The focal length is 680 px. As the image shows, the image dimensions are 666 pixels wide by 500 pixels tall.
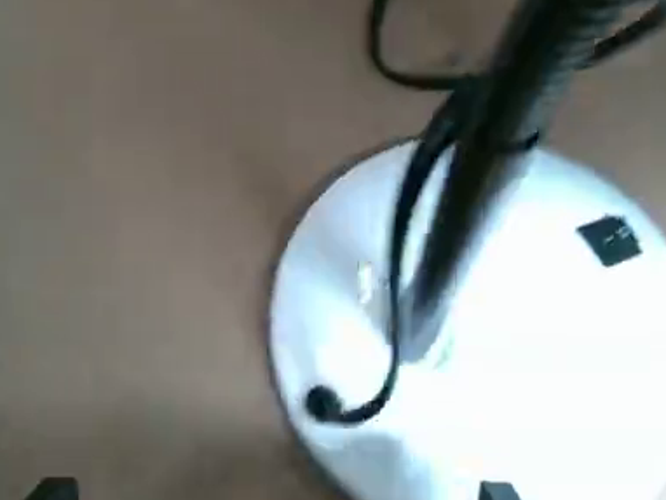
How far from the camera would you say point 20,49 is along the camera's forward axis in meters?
0.265

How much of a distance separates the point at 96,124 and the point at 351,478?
0.158 meters

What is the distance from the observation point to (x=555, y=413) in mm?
208

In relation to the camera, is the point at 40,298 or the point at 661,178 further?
the point at 661,178

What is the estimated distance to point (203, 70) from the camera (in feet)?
0.873

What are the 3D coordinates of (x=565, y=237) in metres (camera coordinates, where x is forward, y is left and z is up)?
(0.231, -0.079, 0.004)

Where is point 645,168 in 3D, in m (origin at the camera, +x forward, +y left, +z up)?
(0.259, -0.118, 0.031)

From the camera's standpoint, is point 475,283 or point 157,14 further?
point 157,14

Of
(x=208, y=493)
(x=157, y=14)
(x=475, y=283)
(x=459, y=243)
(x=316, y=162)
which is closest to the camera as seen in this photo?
(x=459, y=243)

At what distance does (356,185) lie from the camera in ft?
0.789

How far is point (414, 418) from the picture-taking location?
0.207 m

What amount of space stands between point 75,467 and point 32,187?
10.2 centimetres

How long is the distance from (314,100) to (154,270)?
0.298 ft

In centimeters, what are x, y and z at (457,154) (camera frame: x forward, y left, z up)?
(11.2, -2.0, 1.6)

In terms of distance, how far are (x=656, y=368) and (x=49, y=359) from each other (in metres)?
0.194

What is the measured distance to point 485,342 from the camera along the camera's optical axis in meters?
0.215

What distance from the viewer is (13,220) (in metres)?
0.235

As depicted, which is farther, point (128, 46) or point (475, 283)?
point (128, 46)

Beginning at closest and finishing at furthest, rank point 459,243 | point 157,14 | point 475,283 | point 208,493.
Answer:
point 459,243
point 208,493
point 475,283
point 157,14

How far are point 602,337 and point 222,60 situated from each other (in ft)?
0.570

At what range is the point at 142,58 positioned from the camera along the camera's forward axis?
26.7 centimetres

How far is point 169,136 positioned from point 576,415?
171mm

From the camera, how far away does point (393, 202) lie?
0.238 meters
